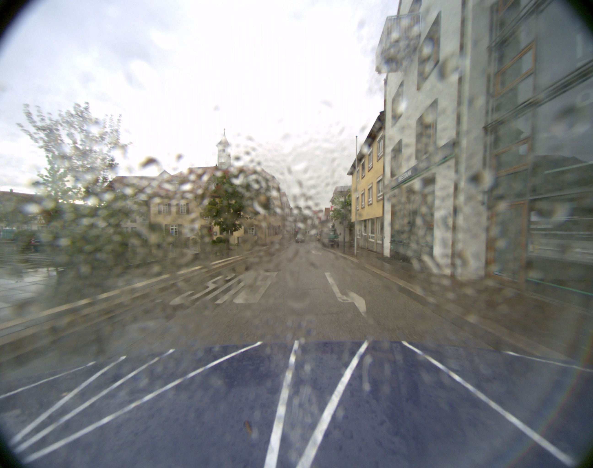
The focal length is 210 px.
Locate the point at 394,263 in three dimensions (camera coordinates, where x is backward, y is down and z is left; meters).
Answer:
(-11.25, 1.44, -5.24)

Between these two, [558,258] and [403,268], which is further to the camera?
[403,268]

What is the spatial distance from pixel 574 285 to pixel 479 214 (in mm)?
3281

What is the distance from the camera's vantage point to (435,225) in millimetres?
7835

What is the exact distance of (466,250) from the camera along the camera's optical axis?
20.7ft

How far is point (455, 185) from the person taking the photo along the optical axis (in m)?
6.46

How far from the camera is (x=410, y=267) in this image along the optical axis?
9.60 meters

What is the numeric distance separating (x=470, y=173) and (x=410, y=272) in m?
4.14

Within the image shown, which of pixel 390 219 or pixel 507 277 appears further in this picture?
pixel 390 219

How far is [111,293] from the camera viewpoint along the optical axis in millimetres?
5730

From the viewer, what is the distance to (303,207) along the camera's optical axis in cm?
7312

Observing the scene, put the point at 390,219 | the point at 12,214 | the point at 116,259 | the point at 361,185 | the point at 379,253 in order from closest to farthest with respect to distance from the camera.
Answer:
the point at 116,259, the point at 390,219, the point at 379,253, the point at 361,185, the point at 12,214

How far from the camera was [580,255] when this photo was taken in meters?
3.95

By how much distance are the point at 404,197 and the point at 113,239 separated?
13141mm

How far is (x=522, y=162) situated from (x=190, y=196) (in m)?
31.1

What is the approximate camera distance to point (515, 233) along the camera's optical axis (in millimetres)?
5347

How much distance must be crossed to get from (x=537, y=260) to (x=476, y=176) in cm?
272

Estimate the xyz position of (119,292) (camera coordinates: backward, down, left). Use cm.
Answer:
(-580, 157, 495)

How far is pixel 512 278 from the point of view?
6.21m

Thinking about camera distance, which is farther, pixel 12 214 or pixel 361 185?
pixel 12 214

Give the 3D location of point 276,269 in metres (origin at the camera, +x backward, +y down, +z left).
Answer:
(-10.23, 1.65, 1.02)

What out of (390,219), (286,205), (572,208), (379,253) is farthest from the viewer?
(286,205)

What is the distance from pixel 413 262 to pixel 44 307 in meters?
12.2
